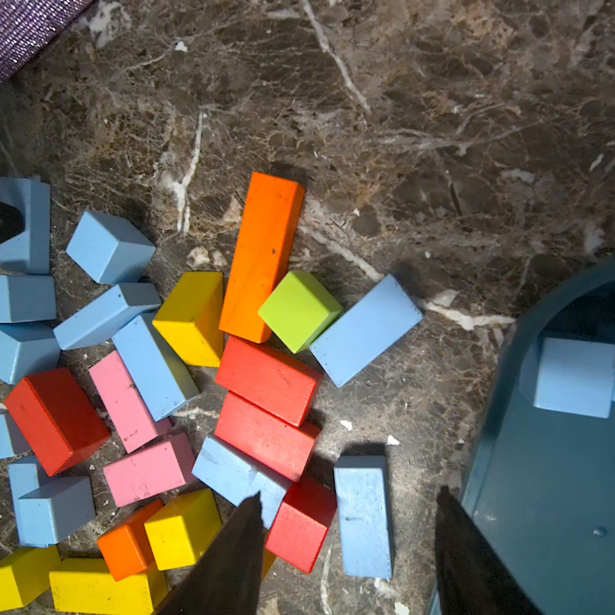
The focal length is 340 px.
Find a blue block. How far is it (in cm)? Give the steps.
Pixel: (380, 319)
Edges: (323, 366), (407, 295)
Span in pixels = √((407 - 323)² + (366 - 295)²) = 110 px
Physical span ≈ 5.9 cm
Depth = focal length · physical span / span in pixels = 340 · 5.9 / 110 = 18.2 cm
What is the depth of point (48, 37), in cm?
22.7
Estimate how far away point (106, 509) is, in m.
0.260
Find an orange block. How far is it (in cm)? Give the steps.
Pixel: (274, 199)
Edges: (234, 252), (287, 264)
Span in pixels = √((287 - 234)² + (264 - 252)²) = 54 px
Physical span ≈ 3.2 cm
Depth = focal length · physical span / span in pixels = 340 · 3.2 / 54 = 20.1 cm
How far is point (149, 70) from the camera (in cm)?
22.3
